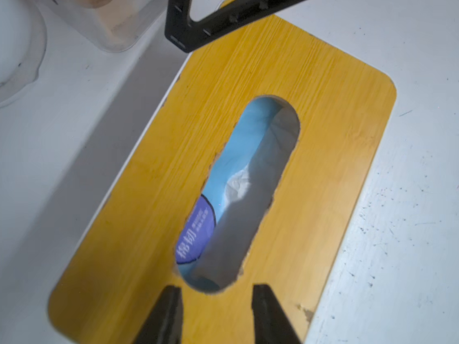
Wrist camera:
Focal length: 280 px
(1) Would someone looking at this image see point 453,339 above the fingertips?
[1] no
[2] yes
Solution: 1
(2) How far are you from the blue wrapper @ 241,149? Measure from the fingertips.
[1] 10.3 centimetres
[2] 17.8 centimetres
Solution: 1
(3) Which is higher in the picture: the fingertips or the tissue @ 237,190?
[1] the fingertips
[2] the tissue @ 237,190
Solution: 2
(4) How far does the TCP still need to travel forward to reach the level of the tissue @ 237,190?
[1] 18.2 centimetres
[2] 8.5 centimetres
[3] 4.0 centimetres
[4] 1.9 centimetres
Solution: 2
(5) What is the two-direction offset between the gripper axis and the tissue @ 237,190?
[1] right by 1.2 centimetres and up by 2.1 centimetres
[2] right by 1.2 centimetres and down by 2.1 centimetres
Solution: 2
